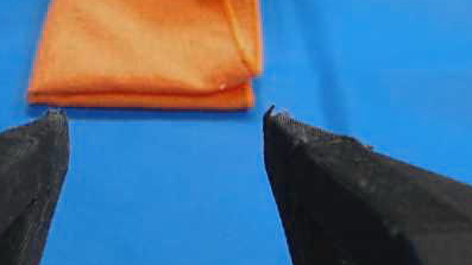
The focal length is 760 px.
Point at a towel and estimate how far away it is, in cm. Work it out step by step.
Location: (149, 36)
Endpoints: (43, 30), (262, 40)
Size in the image = √((262 − 43)² + (40 − 30)²) = 219 px
Actual size ≈ 15.0 cm
Depth = focal length × actual size / size in the image = 760 × 15.0 / 219 = 52.1 cm
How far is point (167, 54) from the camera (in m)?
0.503
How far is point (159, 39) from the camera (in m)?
0.519
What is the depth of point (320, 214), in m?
0.123
